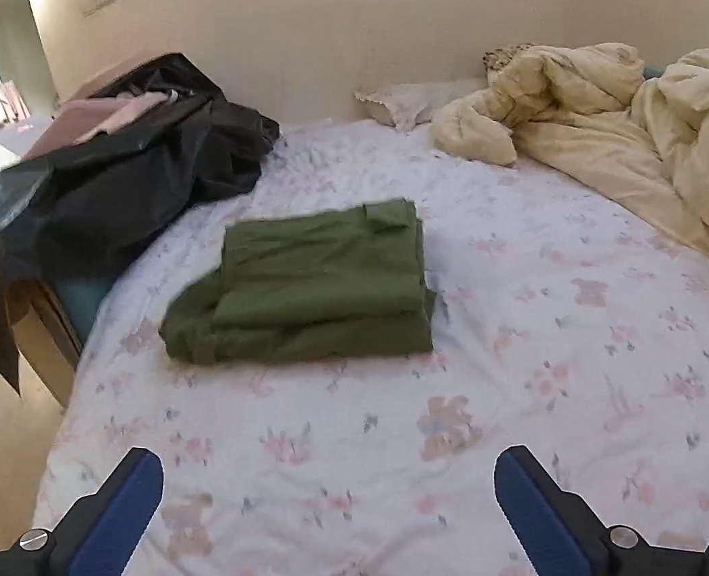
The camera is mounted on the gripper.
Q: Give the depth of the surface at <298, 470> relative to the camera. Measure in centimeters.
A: 33.4 centimeters
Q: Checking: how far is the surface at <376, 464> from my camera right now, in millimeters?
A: 330 millimeters
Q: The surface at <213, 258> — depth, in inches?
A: 26.5 inches
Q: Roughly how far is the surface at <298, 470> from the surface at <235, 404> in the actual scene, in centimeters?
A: 11.4 centimeters
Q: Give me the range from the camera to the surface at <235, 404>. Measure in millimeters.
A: 411 millimeters
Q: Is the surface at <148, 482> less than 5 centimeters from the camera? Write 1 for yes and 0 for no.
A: 0
